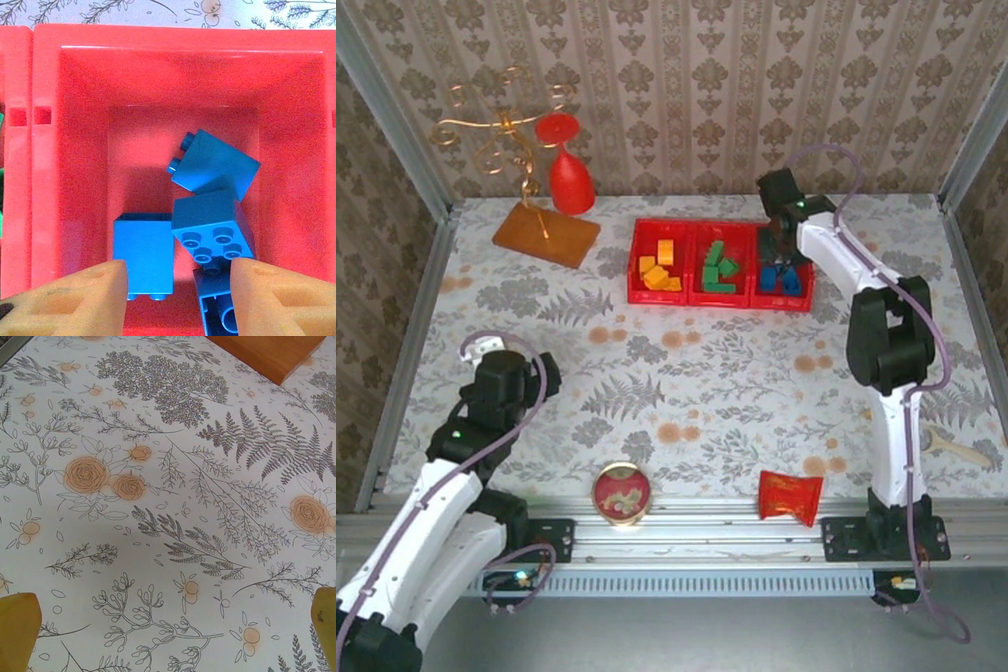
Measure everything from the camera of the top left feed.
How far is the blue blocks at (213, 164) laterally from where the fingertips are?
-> right by 19 mm
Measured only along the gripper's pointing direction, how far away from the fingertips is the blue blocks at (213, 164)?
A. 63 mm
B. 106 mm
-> A. 63 mm
